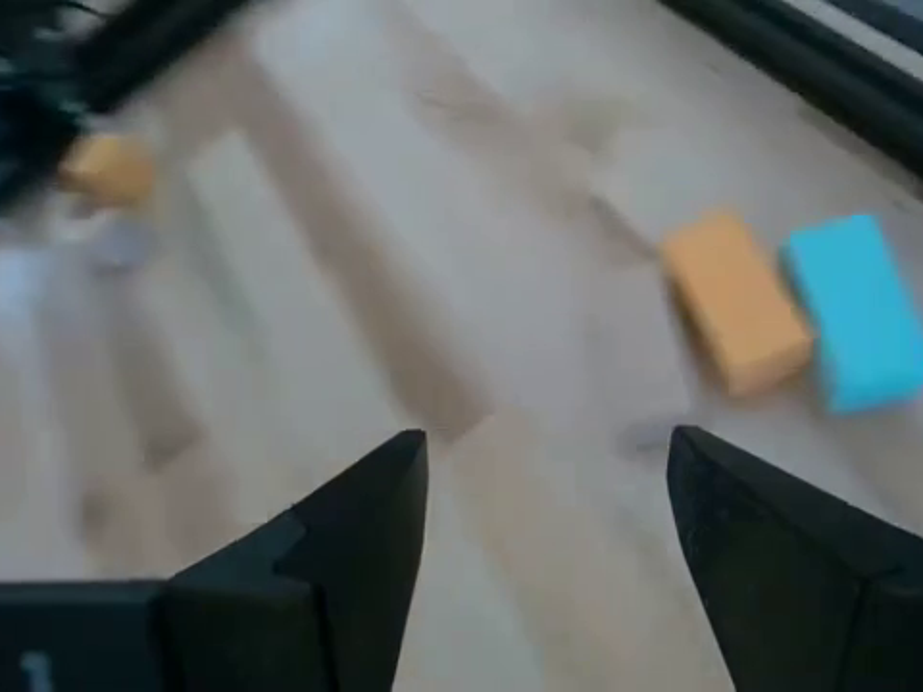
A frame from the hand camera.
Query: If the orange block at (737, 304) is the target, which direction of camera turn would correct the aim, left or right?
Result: right
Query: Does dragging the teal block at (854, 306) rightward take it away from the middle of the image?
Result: yes
